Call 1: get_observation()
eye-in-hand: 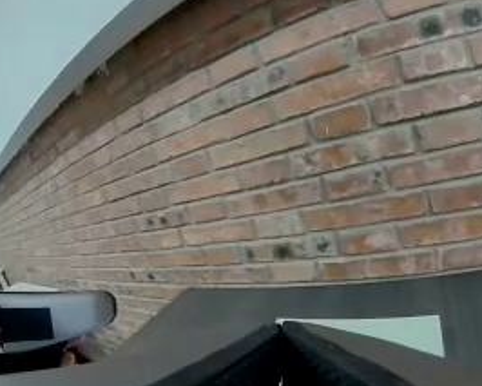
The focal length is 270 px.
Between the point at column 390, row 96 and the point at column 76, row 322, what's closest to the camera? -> The point at column 76, row 322
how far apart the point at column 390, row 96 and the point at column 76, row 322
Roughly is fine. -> ~49 centimeters
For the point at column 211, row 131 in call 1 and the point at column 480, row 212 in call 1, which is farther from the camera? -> The point at column 211, row 131 in call 1
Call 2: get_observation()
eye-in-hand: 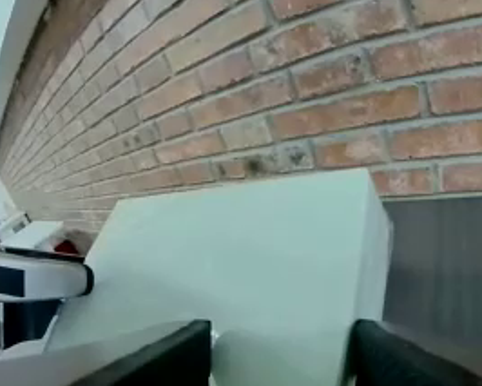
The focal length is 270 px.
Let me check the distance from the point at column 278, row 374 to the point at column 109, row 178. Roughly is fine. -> ~96 centimeters
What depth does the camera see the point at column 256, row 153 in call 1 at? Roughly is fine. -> ~56 centimeters
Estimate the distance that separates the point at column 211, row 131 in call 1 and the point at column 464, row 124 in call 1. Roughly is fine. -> ~50 centimeters
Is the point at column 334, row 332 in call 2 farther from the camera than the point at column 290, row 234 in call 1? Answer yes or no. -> No
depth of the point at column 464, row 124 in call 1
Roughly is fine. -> ~35 centimeters
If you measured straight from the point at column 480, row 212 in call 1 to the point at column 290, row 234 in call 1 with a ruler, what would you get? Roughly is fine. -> ~37 centimeters
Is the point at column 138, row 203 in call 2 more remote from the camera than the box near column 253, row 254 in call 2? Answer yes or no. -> Yes
